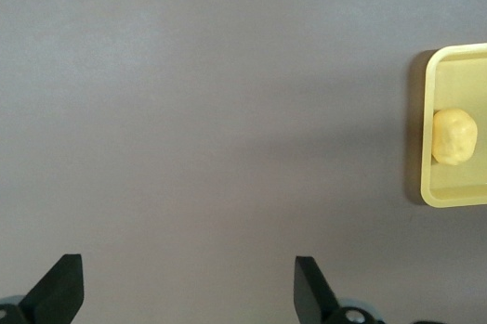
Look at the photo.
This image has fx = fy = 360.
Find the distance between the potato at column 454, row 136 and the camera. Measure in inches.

Roughly 21.7 inches.

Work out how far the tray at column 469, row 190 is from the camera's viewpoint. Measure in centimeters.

It's about 59.7 centimeters away.

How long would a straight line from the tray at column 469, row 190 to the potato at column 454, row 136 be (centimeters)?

Straight line: 11.6 centimeters.

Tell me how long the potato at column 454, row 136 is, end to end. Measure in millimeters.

Roughly 88 millimeters at its longest.

